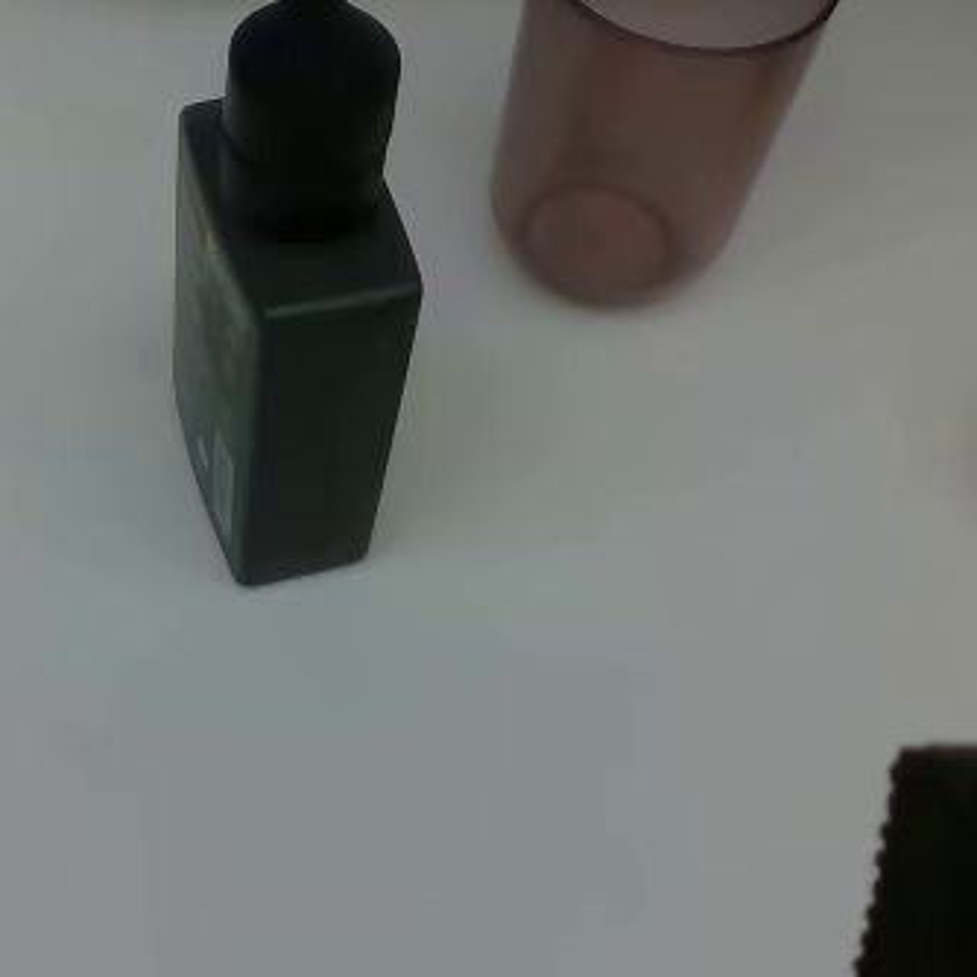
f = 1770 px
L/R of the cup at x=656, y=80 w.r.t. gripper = right
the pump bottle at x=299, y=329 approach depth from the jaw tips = 8 in
